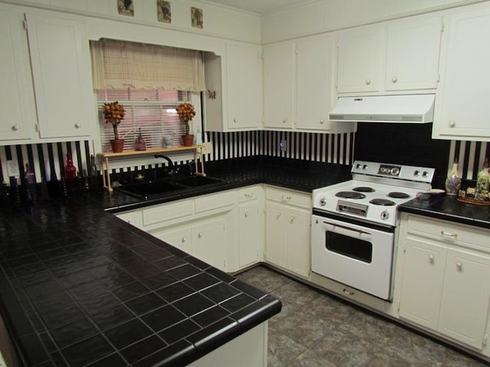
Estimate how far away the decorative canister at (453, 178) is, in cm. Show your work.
Edges: (457, 162), (448, 195)
True span ≈ 25.5 cm
Span in the image = √((457 - 448)² + (195 - 162)²) = 34 px
Focal length ≈ 350 px
Distance = focal length × true span / span in the image = 350 × 25.5 / 34 = 262.5 cm
